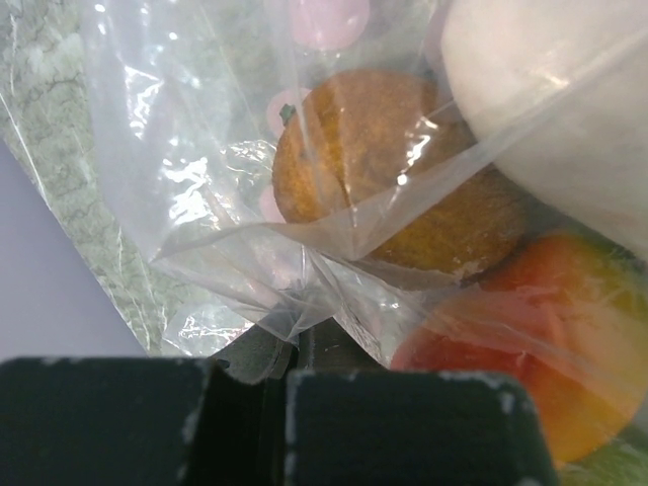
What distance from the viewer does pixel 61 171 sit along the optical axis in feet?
0.75

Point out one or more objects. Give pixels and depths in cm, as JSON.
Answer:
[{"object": "orange fruit", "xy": [375, 152], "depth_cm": 11.9}, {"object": "zip-top bag", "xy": [203, 152], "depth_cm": 17.5}]

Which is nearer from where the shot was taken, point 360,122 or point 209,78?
point 360,122

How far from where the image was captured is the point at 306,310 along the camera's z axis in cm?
11.4

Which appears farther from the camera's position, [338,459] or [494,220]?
[494,220]

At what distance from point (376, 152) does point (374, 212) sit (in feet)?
0.06

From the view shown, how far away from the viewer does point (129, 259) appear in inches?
9.69

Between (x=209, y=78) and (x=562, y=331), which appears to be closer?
(x=562, y=331)

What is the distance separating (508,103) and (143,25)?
0.447 feet

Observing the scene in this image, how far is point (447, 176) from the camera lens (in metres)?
0.12

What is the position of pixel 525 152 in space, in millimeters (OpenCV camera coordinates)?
(57, -26, 110)

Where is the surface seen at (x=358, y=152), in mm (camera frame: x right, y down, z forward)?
(11, -28, 120)

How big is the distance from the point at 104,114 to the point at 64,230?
0.12 meters

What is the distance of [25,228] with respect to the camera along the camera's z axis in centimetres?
27.1

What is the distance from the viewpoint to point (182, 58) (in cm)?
15.2

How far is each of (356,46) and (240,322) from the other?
0.16 metres

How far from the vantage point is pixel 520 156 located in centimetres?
11.1

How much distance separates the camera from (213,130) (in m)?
0.17
